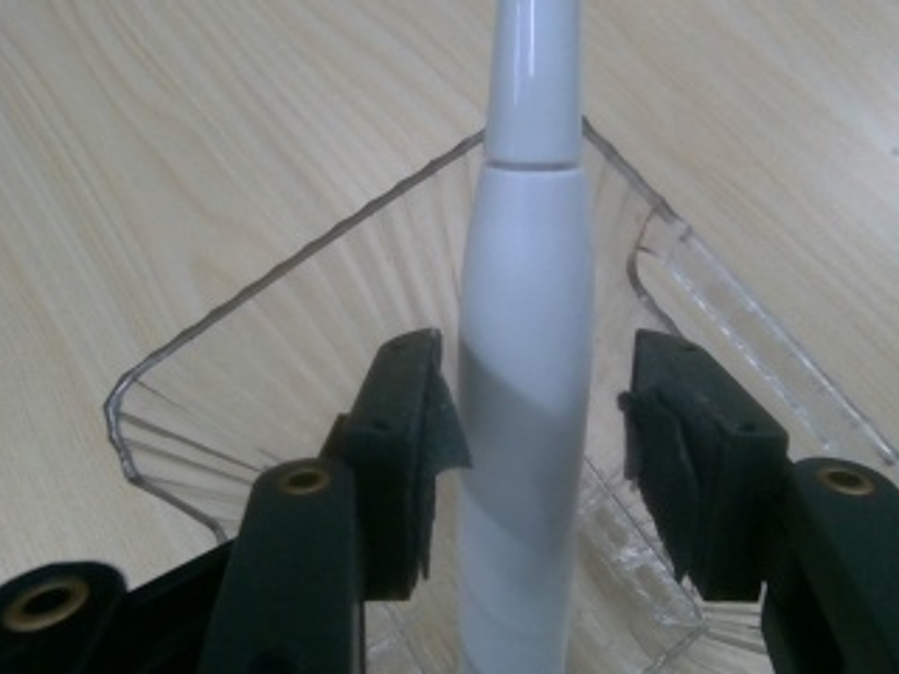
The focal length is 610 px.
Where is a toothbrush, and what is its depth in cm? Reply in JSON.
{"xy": [526, 256], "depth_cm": 8.0}
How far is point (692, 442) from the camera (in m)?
0.078
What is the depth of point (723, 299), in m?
0.215
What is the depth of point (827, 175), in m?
0.233
